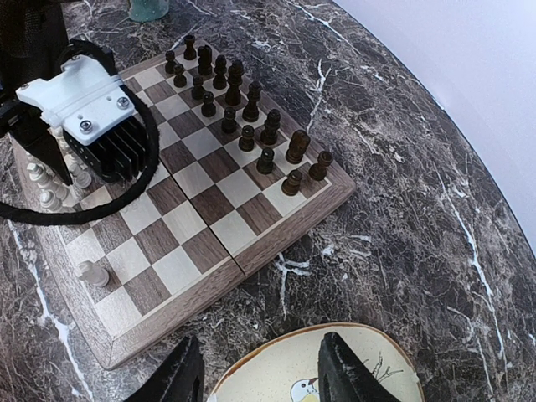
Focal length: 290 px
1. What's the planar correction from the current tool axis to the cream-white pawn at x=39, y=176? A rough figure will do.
Left: 18 cm, up: 2 cm
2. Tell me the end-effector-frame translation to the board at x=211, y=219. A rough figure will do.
Left: 4 cm, down: 3 cm, forward: 15 cm
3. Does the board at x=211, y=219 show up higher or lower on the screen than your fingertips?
Higher
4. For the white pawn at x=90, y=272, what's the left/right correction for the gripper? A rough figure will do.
Left: 12 cm
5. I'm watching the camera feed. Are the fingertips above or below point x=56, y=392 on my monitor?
Above
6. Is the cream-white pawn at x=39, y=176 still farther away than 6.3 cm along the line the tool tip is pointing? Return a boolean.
True
